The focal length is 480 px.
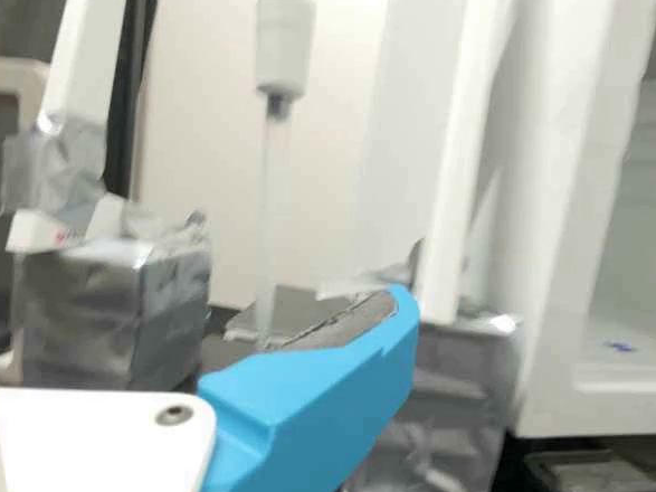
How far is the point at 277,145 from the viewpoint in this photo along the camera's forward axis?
301mm

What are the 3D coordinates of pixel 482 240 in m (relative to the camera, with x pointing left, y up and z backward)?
(-0.113, 0.004, -0.357)

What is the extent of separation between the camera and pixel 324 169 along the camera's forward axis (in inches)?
42.16

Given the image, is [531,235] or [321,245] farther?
[321,245]

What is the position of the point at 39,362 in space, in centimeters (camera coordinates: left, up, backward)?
(19.6, -8.0, -33.9)

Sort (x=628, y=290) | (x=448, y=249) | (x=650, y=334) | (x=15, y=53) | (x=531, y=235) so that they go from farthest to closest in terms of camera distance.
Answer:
(x=15, y=53)
(x=628, y=290)
(x=650, y=334)
(x=531, y=235)
(x=448, y=249)

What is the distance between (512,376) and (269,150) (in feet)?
0.64

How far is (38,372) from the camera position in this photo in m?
0.34

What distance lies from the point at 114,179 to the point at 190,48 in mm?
343

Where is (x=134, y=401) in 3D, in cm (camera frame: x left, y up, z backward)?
(2.7, -2.2, -6.9)

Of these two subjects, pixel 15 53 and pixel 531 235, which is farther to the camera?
pixel 15 53

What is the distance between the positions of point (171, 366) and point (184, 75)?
0.90 m

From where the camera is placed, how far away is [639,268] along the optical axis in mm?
531

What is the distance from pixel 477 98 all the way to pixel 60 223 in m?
0.28

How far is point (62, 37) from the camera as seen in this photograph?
32.4 centimetres

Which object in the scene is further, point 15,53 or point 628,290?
point 15,53

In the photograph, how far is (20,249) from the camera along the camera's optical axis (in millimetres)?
313

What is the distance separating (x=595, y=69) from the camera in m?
0.28

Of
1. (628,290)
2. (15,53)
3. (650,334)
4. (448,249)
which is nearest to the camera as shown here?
(448,249)

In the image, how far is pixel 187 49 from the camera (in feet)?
3.63

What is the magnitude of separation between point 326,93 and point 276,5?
79.6cm

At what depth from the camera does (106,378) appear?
0.33 m

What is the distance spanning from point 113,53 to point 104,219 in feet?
0.40
